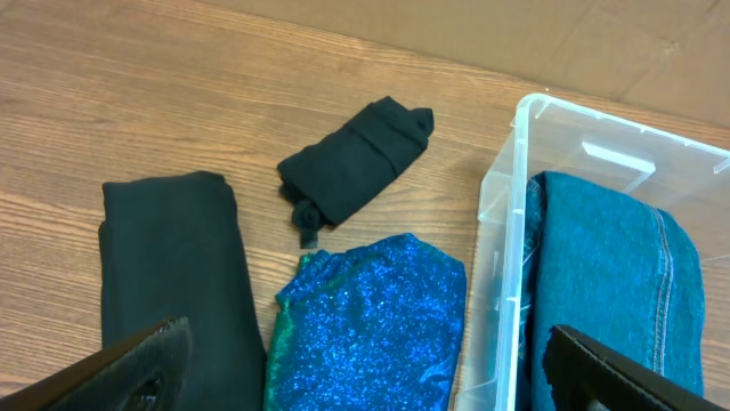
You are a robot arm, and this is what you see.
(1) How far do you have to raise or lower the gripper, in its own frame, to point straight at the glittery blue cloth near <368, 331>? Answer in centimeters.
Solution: Down by 17 centimeters.
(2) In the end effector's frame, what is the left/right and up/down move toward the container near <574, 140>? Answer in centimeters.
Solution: Right by 24 centimeters, then down by 5 centimeters.
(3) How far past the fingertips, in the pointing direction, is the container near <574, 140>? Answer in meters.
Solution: Roughly 0.34 meters.
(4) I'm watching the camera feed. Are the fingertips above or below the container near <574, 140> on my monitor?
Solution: Below.
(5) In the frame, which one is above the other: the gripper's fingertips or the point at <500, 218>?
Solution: The point at <500, 218>.
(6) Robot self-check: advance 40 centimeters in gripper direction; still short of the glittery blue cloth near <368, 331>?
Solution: Nope.
